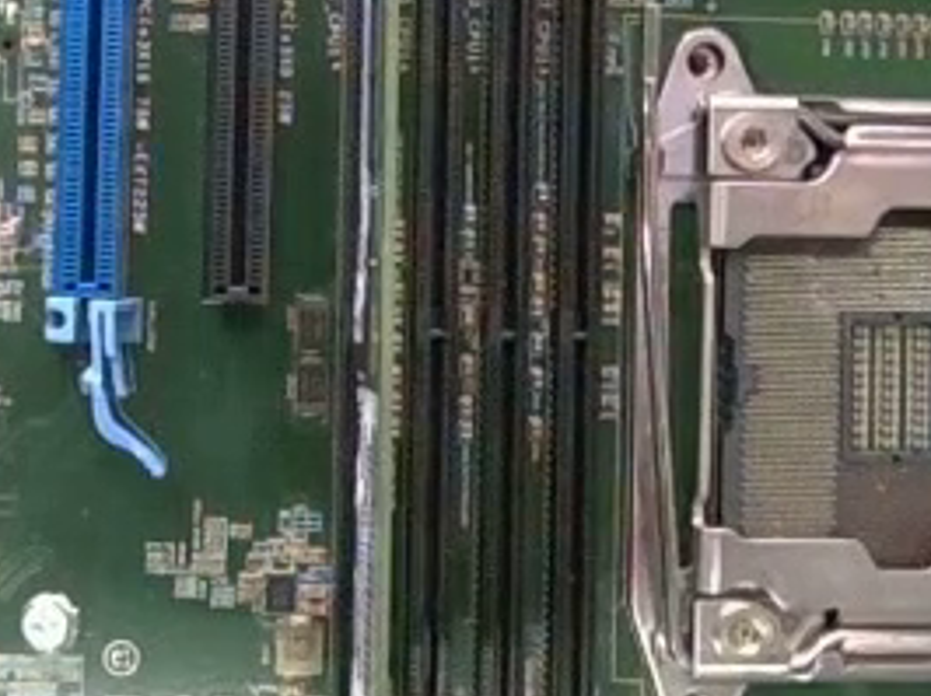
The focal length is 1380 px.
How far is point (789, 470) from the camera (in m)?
0.199
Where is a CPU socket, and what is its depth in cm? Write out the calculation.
Location: (904, 438)
Endpoints: (910, 103), (910, 680)
Span in the image = 680 - 103 = 577 px
Real span: about 8.4 cm
Depth = focal length * real span / span in the image = 1380 * 8.4 / 577 = 20.1 cm
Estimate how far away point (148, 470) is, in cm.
19.9
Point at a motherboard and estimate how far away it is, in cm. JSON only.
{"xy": [180, 106], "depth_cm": 20.0}
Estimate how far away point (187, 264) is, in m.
0.200
